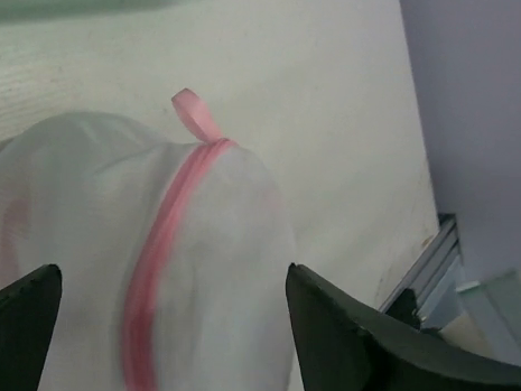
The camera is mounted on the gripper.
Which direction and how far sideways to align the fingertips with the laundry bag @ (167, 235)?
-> left: 0.7 cm
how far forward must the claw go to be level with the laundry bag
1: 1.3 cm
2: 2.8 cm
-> 2
